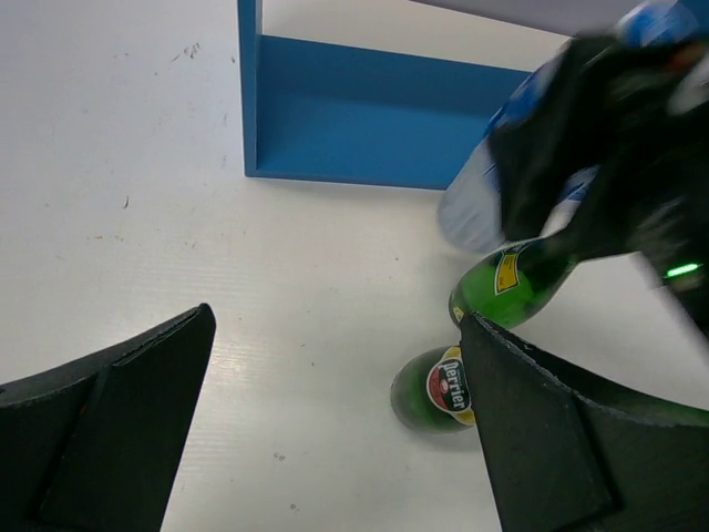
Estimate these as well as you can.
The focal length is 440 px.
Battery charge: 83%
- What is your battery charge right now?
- 83%
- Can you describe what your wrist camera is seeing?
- Two green bottles and a clear plastic bottle are on a white surface near a blue open-frame object, with a blurry black robotic gripper or hand reaching in from the right and dark gripper jaws at the bottom corners.
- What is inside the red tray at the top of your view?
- The tray-like object at the top is blue, not red, and the part in view looks empty.
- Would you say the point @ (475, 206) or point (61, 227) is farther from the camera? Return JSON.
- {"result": "point (61, 227)"}
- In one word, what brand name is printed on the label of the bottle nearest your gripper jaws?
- Perrier
